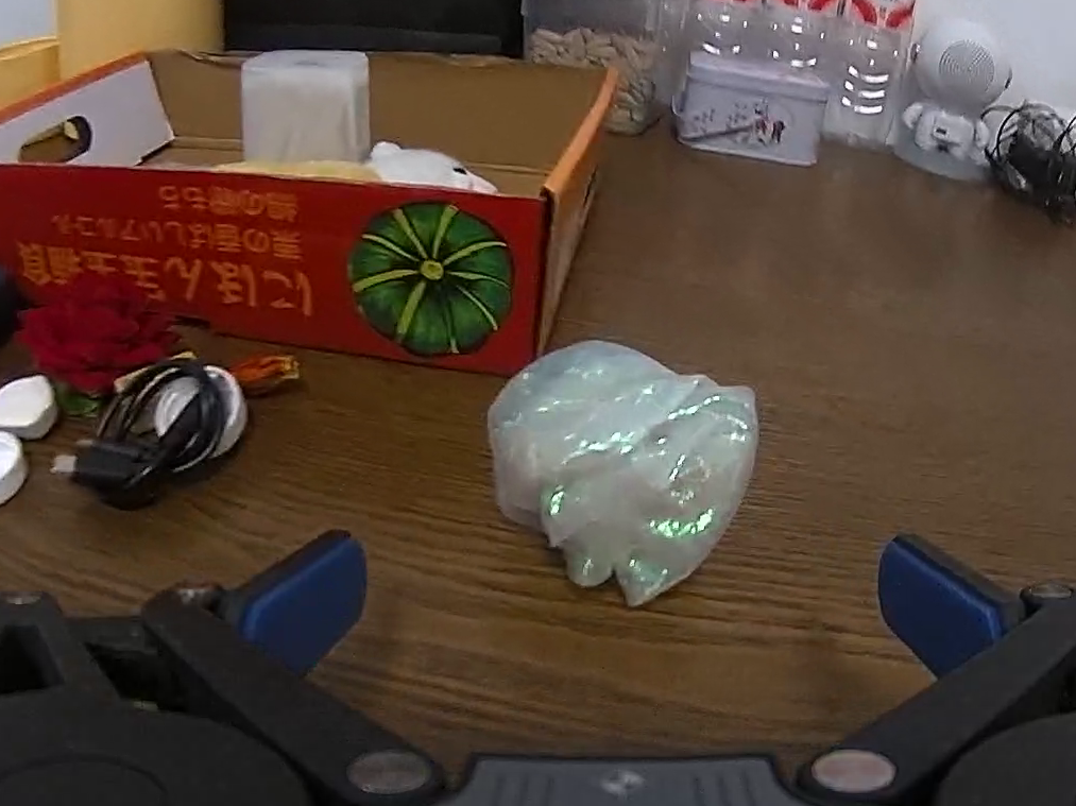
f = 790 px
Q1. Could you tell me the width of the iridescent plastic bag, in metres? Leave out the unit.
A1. 0.063

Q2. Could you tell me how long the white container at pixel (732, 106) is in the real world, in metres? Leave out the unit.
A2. 0.105

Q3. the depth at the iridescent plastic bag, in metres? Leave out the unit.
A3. 0.176

